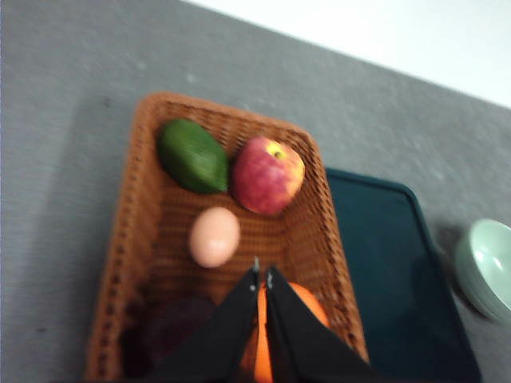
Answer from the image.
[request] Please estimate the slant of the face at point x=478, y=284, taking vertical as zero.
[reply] 6 deg.
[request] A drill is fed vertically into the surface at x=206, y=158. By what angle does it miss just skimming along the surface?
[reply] 62 deg.
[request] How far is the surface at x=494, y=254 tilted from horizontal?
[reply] 41 deg.
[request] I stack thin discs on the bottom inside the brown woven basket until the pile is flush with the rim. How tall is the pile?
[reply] 2 in.
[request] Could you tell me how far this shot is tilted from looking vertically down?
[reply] 42 deg.
